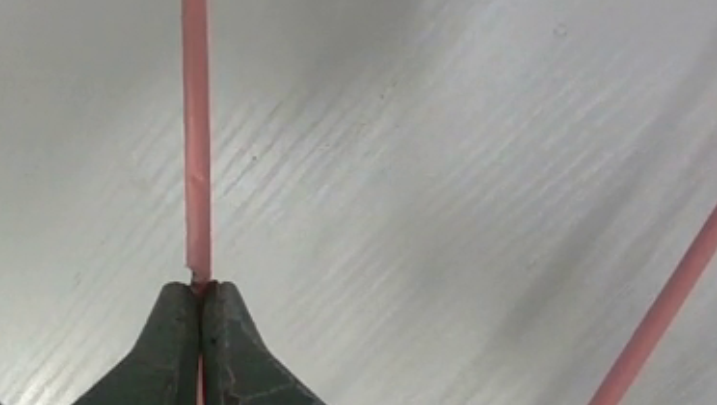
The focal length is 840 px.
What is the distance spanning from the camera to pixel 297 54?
0.200 metres

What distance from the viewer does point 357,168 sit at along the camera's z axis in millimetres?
202

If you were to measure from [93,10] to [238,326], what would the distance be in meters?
0.128

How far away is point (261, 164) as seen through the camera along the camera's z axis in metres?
0.207

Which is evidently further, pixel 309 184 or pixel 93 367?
pixel 93 367

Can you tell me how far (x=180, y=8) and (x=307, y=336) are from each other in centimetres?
8.9

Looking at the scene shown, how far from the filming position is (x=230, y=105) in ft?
0.678

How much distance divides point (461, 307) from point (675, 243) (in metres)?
0.047

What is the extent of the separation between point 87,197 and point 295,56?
7.1cm

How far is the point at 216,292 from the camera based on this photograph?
0.440ft

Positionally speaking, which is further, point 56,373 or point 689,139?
point 56,373

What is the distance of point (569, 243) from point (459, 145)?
0.105 ft

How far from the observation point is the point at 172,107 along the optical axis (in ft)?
0.690

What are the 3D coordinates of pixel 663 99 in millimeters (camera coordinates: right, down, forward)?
(61, -21, 184)

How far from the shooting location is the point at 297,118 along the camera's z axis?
0.203 meters

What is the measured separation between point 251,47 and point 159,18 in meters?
0.026

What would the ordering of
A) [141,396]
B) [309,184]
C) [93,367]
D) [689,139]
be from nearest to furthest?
[141,396] → [689,139] → [309,184] → [93,367]

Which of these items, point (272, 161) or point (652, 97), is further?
point (272, 161)

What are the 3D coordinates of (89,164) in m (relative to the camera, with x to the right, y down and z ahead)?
(-0.074, -0.010, 0.220)

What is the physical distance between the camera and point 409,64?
0.637 feet

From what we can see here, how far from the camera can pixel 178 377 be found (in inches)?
3.77

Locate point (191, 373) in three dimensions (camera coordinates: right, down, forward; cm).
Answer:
(-2.0, 2.1, 9.9)

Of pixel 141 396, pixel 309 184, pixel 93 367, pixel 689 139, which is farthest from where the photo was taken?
pixel 93 367
